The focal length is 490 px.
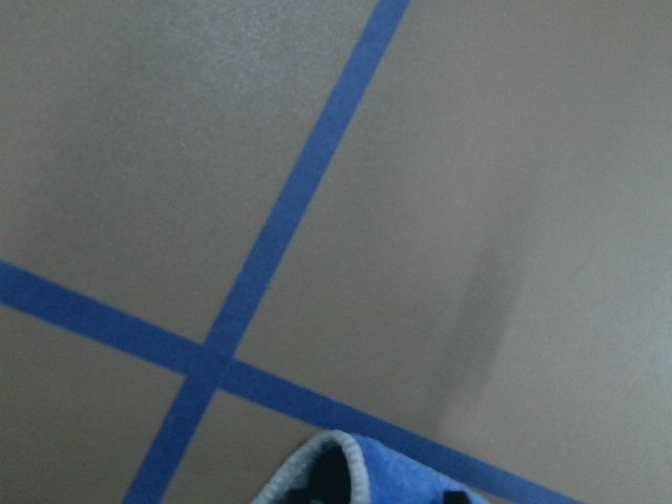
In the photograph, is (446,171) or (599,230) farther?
(599,230)

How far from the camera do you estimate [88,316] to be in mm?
132

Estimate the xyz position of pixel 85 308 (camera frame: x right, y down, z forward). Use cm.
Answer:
(-6.8, 1.6, 13.2)

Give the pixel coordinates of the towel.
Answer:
[347, 474]

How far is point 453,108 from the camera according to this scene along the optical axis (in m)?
0.177

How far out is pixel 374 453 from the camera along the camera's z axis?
150mm

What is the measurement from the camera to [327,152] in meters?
0.159

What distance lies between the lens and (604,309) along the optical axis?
21.0cm

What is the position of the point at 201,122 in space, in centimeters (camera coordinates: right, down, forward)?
(-4.0, -3.8, 14.3)

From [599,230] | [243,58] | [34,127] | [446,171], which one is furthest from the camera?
[599,230]

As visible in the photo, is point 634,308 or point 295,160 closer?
point 295,160

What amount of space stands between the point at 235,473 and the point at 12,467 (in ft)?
0.196

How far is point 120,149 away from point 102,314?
46mm

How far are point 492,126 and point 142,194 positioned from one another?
0.128 metres

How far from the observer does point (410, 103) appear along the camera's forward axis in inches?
6.71

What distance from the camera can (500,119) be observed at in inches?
7.32

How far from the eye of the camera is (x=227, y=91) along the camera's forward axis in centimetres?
14.6

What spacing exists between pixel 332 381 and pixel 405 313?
0.035 meters
